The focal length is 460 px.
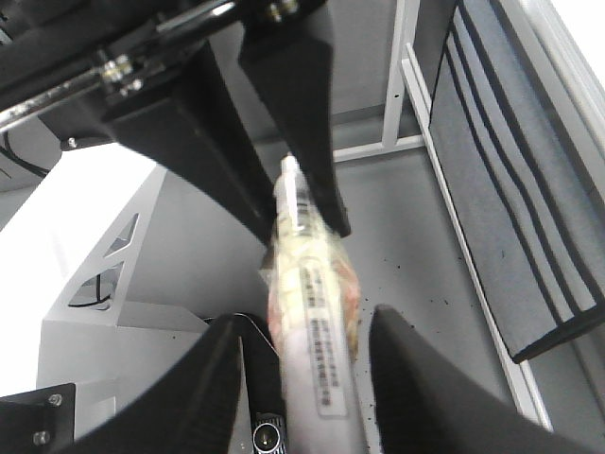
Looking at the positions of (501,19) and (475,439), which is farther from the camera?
(501,19)

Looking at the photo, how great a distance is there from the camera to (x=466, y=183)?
634mm

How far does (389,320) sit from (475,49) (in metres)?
0.513

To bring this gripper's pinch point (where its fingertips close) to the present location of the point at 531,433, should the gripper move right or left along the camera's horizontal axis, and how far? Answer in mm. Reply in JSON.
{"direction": "right", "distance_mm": 30}

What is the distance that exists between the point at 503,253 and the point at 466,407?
0.524 m

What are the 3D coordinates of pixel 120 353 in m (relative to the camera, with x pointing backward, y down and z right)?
(-0.561, 0.164, -0.223)

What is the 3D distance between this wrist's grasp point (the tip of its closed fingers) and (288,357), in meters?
0.020

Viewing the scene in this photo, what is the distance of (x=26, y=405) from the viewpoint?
0.326m

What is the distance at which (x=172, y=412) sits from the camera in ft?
0.237

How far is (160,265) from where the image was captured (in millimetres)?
1213

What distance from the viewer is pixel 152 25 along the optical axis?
103mm

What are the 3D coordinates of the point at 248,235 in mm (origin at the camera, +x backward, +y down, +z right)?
(-1223, 50, -154)

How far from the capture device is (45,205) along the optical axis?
466 mm

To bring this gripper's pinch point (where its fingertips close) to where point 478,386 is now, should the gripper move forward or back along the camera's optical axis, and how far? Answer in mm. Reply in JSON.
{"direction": "back", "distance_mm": 38}

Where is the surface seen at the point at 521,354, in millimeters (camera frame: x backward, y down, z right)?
(-565, 166, 260)

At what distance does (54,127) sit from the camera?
43.4 cm

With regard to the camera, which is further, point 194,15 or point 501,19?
point 501,19

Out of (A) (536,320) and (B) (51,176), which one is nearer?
(B) (51,176)

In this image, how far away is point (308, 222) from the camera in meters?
0.132

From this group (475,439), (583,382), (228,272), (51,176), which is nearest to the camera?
(475,439)

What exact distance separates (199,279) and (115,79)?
3.684 feet

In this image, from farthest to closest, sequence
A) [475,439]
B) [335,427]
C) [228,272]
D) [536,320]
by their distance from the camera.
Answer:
[228,272]
[536,320]
[335,427]
[475,439]

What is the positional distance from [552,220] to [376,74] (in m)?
0.687

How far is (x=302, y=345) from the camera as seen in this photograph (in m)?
0.098

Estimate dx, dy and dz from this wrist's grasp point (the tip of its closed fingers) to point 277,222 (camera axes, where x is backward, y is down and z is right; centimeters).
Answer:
(-2.1, -3.0, -0.9)

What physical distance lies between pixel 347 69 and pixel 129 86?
984 mm

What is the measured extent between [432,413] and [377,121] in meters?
1.186
